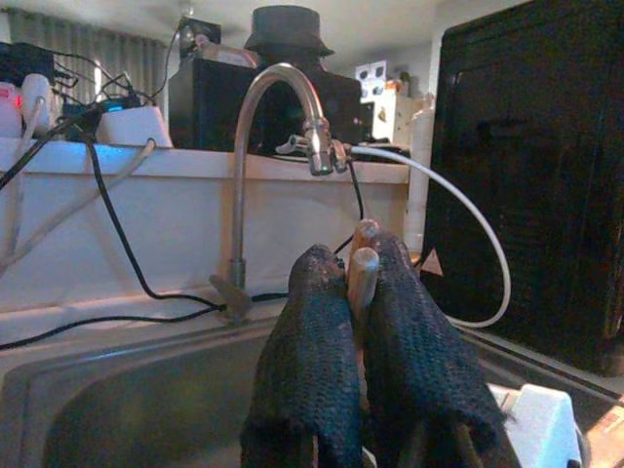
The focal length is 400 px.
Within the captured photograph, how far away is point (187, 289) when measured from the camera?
22.26 inches

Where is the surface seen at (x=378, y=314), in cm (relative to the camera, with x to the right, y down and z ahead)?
(1.1, 1.4, 7.1)

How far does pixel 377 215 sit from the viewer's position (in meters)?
0.766

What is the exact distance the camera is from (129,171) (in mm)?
470

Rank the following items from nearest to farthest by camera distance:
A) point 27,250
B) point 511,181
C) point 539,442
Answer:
point 539,442, point 27,250, point 511,181

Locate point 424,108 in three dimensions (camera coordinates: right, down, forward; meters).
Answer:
(0.182, -0.215, 0.648)

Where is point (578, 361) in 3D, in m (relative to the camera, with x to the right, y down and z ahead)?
(0.332, 0.156, 0.487)

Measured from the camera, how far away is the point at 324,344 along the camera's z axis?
0.061 metres

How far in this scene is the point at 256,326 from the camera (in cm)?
55.9

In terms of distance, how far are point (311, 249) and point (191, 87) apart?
0.595 metres

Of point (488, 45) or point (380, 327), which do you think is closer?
point (380, 327)

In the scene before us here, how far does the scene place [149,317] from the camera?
529mm

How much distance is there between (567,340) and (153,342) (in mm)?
524

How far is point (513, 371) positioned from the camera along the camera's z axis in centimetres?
49.6

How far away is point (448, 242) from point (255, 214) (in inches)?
11.99

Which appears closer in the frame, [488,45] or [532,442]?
[532,442]

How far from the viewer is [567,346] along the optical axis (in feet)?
1.622

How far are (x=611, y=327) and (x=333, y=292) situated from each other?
0.527 meters

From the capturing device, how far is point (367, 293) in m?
0.074

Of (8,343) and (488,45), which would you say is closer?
(8,343)

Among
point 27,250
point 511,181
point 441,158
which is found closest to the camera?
point 27,250

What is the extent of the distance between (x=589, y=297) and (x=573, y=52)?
290 mm

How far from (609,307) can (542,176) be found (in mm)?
173
